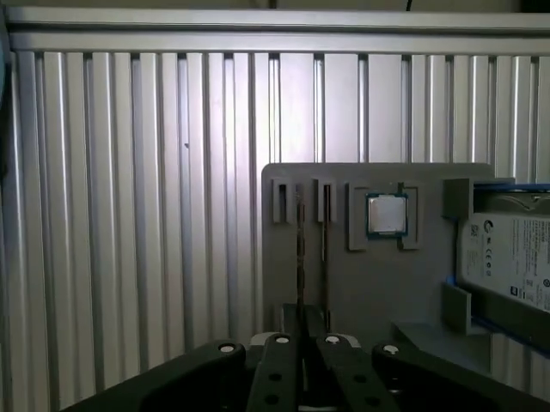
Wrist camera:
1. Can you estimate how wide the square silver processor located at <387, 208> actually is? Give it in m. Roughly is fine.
0.03
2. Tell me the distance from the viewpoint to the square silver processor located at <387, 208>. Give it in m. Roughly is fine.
0.28
